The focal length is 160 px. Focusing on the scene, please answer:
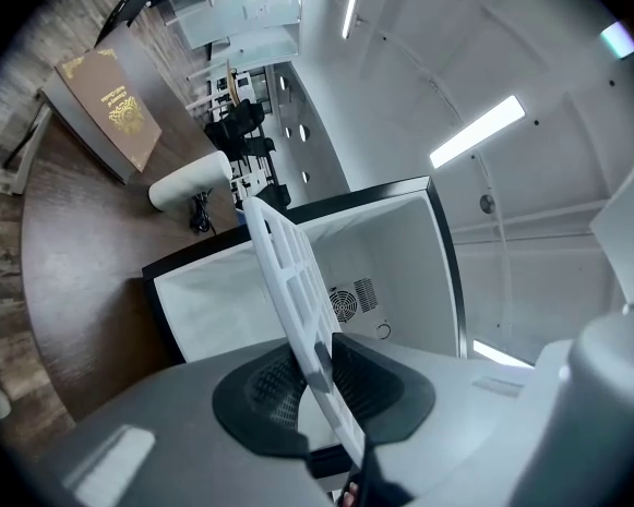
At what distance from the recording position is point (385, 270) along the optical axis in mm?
372

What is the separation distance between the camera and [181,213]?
0.350 metres

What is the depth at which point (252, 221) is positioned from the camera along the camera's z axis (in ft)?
0.268

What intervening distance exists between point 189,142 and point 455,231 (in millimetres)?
2894

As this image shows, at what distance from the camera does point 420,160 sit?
80.03 inches

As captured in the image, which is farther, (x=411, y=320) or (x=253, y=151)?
(x=253, y=151)

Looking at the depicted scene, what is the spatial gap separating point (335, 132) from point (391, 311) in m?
3.057

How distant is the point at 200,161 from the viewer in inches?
9.79

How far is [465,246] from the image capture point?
1.873m

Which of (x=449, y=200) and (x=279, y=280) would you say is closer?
(x=279, y=280)

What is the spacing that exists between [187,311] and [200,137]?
700mm

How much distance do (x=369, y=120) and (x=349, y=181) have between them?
4.295 feet

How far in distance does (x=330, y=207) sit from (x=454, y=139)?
1.993 m

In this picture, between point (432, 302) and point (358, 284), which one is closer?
point (432, 302)

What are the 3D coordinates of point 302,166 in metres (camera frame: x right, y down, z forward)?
(-0.348, -2.128, 3.740)

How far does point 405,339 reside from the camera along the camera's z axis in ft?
1.205

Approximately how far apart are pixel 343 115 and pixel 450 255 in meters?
3.498

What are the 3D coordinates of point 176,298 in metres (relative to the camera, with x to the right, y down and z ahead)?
(-0.214, 0.067, 0.201)

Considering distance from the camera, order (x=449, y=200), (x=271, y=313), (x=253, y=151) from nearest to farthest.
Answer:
1. (x=271, y=313)
2. (x=449, y=200)
3. (x=253, y=151)

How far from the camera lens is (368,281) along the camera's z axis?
1.337 ft

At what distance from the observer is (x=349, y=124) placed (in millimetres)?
2547

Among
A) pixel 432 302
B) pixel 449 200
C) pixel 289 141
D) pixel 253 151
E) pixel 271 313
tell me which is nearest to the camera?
pixel 432 302

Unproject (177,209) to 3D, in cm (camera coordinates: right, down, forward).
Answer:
(-34.8, -11.0, 33.5)
